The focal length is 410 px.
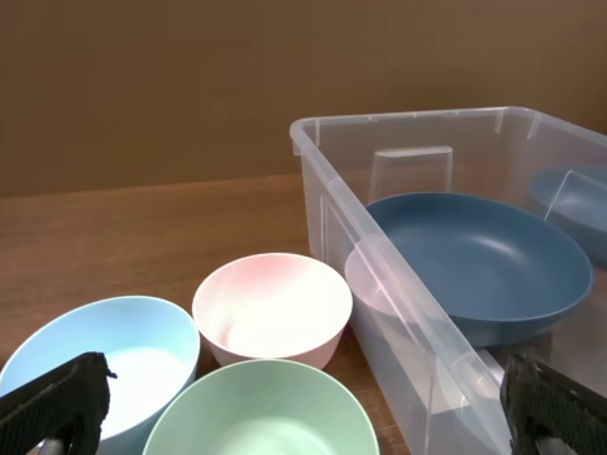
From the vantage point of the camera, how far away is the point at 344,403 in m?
0.235

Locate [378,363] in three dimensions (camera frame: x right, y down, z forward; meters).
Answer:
(0.053, 0.096, 0.287)

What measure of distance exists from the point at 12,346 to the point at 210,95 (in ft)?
1.198

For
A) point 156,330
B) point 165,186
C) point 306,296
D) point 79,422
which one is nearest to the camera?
point 79,422

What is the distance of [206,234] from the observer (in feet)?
1.573

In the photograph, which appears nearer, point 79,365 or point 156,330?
point 79,365

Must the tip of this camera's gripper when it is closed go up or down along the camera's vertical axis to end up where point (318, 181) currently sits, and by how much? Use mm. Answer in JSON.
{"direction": "up", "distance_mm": 69}

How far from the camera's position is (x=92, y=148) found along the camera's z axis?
55.1 cm

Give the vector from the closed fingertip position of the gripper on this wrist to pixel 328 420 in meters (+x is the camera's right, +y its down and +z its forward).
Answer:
(0.014, 0.082, 0.150)

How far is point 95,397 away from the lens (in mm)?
91

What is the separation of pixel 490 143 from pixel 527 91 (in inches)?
10.10

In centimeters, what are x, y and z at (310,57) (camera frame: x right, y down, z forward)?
(0.9, -22.7, 54.8)

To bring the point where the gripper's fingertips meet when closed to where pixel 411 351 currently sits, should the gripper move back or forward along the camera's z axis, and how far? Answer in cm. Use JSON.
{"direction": "forward", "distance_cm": 12.2}

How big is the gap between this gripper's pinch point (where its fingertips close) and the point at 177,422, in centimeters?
16.8

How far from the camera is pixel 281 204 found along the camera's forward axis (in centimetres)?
54.2

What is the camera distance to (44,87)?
50.4 centimetres

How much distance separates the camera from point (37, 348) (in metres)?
0.275

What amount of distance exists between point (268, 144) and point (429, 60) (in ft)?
0.850

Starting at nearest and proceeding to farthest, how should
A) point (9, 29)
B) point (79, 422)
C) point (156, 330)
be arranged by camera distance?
point (79, 422) → point (156, 330) → point (9, 29)

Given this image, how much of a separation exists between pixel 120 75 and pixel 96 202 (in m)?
0.168

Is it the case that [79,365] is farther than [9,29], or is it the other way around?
[9,29]

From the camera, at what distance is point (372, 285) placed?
26.4cm

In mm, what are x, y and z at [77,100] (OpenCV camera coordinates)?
(-285, -160, 519)

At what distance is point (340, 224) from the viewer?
28.0 centimetres

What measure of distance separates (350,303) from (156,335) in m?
0.151

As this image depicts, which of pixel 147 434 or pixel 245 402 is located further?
pixel 245 402

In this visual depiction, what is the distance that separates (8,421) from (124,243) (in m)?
0.428
